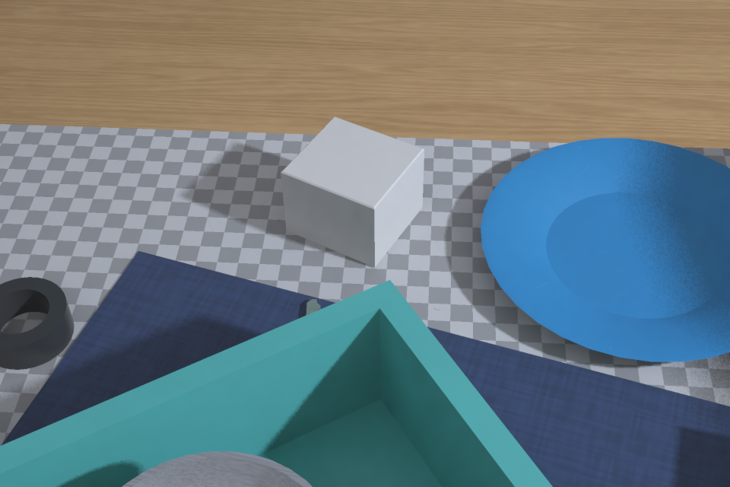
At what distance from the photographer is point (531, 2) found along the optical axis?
1924mm

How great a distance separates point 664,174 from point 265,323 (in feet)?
0.88

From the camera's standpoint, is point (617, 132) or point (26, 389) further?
point (617, 132)

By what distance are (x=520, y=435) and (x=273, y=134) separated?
281mm

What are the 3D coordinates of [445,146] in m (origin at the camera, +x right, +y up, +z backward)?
(0.054, 0.064, -0.688)

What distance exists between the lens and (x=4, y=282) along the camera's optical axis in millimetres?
582

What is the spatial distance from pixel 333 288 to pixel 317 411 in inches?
3.99

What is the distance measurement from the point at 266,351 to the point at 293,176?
0.15 m

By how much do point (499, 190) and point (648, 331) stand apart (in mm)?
129

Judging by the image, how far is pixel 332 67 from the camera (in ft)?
5.88

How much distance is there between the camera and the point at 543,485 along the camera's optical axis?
16.60 inches

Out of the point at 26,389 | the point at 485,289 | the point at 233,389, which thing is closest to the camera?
the point at 233,389

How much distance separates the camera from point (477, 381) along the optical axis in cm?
55.1

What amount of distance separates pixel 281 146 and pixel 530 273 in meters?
0.20

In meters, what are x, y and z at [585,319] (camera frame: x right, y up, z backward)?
(0.120, -0.042, -0.567)

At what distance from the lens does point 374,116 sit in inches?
66.73

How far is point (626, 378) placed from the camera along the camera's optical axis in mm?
553

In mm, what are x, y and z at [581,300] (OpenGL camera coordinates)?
(122, -32, -585)

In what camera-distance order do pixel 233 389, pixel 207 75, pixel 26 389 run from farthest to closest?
pixel 207 75 > pixel 26 389 > pixel 233 389

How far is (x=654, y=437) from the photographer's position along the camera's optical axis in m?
0.53

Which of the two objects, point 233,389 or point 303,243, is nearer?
point 233,389

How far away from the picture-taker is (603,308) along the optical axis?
58.2 centimetres
